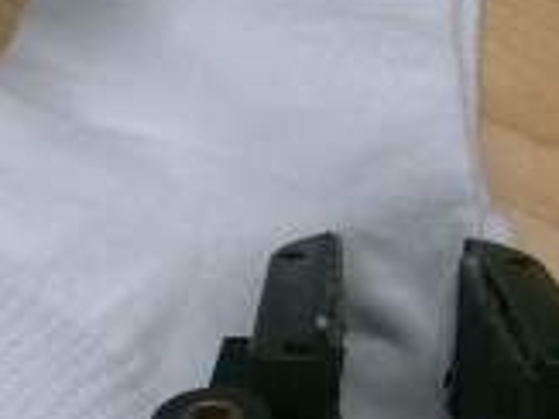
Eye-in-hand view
How far back from the lens is the sock at pixel (210, 87)?
(A) 131 mm (B) 198 mm
A
How far back from the lens is pixel (135, 5)?
(A) 42 mm (B) 150 mm (C) 23 mm (D) 80 mm
B
How far back from the lens is pixel (341, 97)?
(A) 445 mm (B) 232 mm (C) 851 mm (D) 121 mm
D
